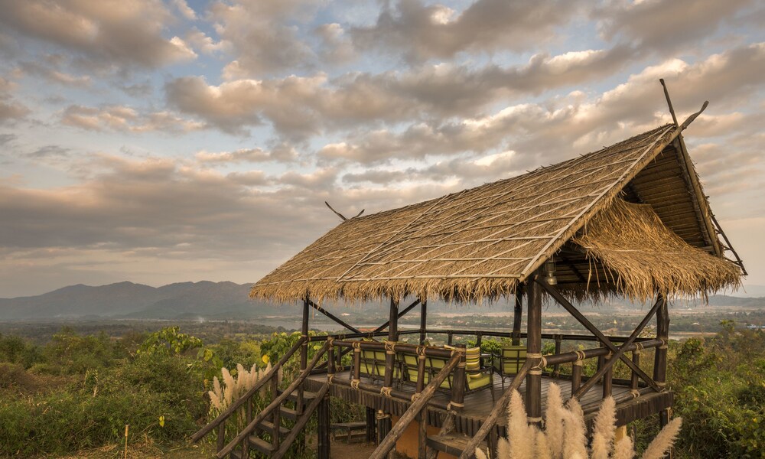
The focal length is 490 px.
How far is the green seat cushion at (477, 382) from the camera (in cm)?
640.6
